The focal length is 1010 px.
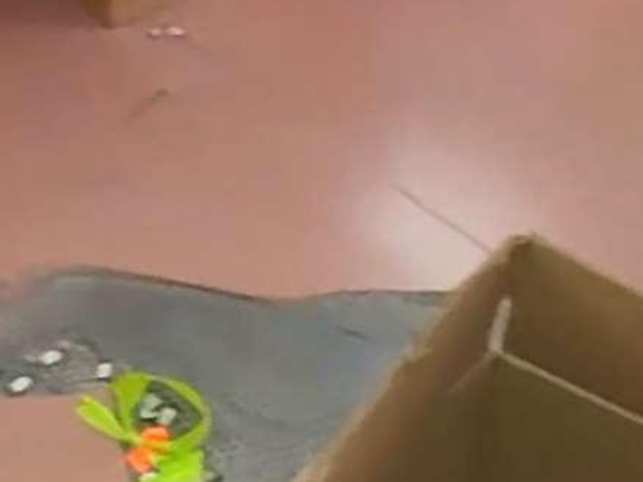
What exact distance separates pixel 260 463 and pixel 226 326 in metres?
0.21

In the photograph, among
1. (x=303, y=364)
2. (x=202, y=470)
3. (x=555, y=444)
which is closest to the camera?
(x=555, y=444)

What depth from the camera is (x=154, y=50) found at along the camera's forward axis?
203.1 centimetres

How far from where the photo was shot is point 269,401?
1.46 meters

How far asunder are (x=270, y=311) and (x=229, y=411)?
16.4 cm

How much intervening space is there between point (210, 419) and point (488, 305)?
0.53m

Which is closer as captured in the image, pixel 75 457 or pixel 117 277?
pixel 75 457

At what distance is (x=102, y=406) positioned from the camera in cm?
139.2

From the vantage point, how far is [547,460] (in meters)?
1.17

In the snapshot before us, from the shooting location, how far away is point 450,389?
1.02 metres

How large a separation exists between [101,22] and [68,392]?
855 mm

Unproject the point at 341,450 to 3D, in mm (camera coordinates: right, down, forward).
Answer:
(16, 169, 815)

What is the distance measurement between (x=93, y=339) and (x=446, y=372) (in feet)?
2.27

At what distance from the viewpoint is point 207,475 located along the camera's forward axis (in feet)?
4.45

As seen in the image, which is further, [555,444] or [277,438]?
[277,438]

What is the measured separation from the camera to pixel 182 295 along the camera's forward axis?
1.54m

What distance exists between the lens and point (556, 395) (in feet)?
3.76

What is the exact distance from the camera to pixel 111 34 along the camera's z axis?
2025mm

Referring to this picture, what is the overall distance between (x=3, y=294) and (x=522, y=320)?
86.3 cm

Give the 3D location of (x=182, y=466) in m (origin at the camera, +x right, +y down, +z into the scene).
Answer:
(-0.179, 0.293, 1.324)

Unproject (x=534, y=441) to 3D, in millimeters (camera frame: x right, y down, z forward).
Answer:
(250, 235, 1166)

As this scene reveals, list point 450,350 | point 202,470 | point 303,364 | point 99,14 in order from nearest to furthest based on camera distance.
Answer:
1. point 450,350
2. point 202,470
3. point 303,364
4. point 99,14

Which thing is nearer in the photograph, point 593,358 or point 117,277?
point 593,358
